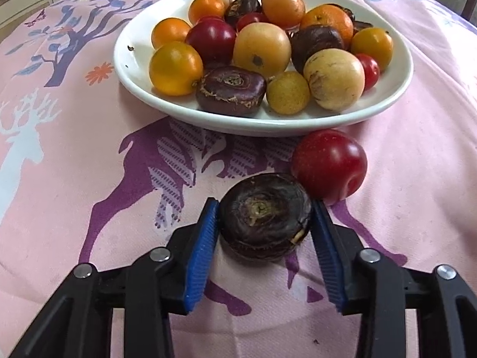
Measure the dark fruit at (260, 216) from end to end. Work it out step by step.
Real span ≈ 4.0 cm
Edges: (217, 216), (310, 216)
Span in the image = 310 - 217 = 93 px
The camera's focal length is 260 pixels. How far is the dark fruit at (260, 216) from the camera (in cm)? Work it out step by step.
Distance = focal length * real span / span in the image = 260 * 4.0 / 93 = 11.2 cm
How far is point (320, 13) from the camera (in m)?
0.198
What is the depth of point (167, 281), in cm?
6.7
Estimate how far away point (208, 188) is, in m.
0.147
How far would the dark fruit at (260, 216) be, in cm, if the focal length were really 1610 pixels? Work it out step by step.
Distance = focal length * real span / span in the image = 1610 * 4.0 / 93 = 69.2 cm
